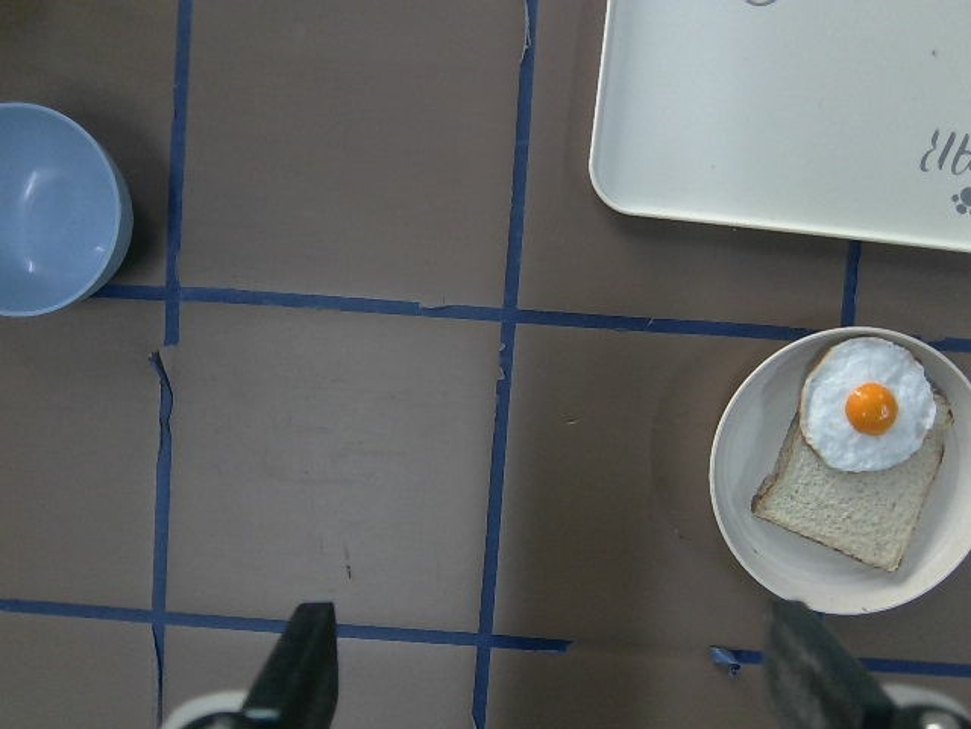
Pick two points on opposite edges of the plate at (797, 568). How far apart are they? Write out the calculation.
Physical span ≈ 19.8 cm
Opposite edges: (840, 328), (840, 612)
Span in the image = 612 - 328 = 284 px
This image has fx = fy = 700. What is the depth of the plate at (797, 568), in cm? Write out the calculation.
Depth = focal length * physical span / span in the image = 700 * 19.8 / 284 = 48.8 cm
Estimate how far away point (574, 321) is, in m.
0.502
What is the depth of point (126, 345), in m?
0.506
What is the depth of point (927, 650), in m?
0.514
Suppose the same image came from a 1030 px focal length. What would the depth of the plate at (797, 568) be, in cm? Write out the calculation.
Depth = focal length * physical span / span in the image = 1030 * 19.8 / 284 = 71.8 cm
